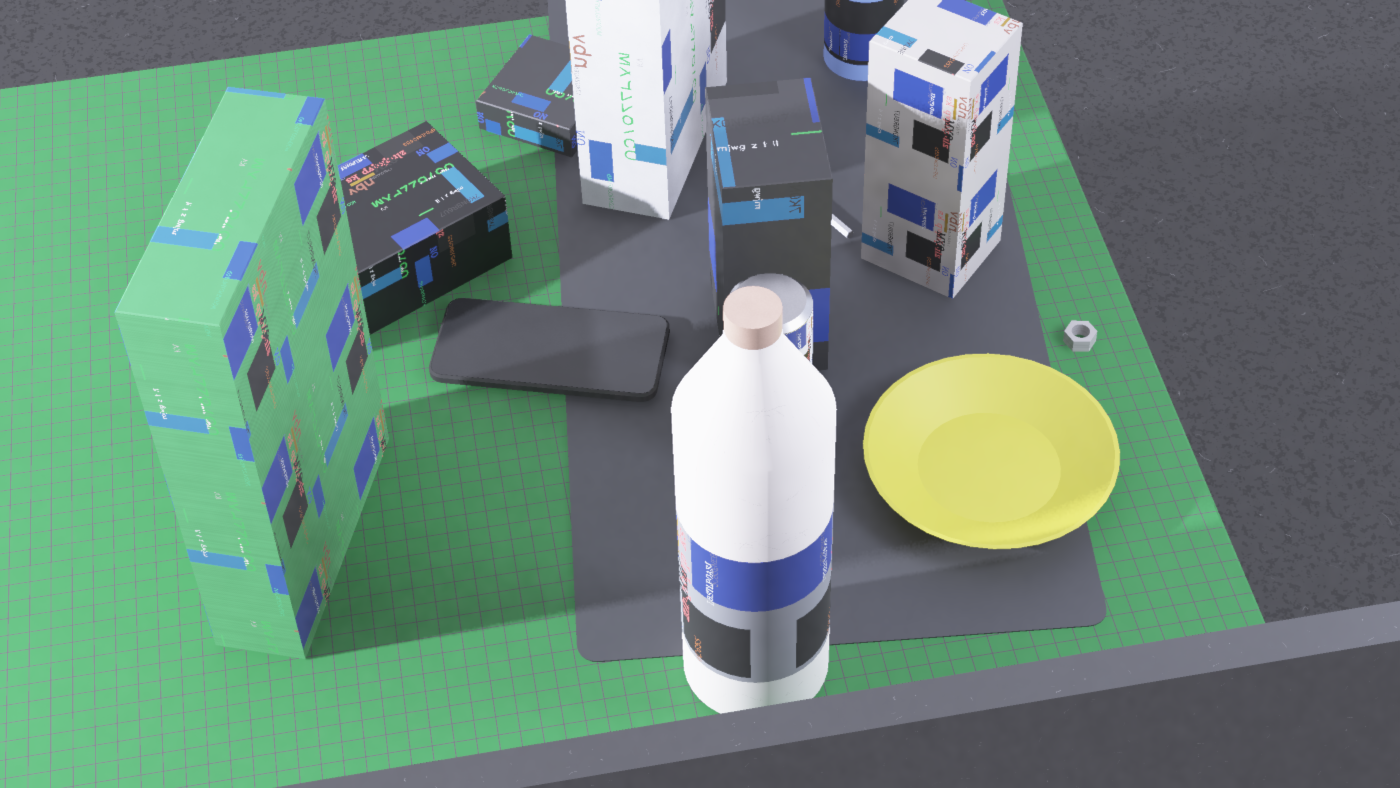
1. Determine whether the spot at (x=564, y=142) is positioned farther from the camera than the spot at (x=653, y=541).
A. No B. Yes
B.
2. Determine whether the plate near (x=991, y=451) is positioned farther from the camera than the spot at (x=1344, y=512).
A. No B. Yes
A.
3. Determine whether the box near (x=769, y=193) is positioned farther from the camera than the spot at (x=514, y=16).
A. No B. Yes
A.
